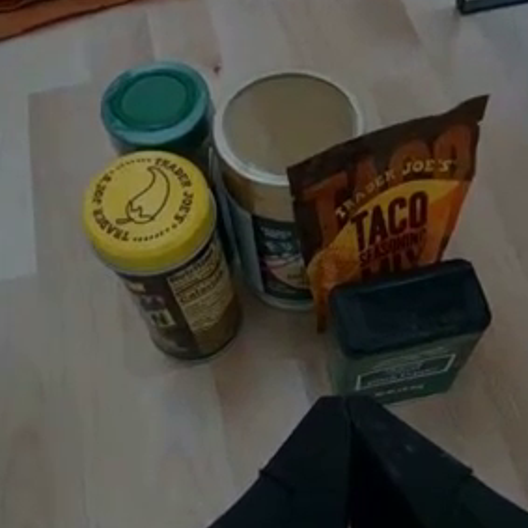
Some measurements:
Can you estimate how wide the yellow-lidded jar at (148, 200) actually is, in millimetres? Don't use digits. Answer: Forty millimetres.
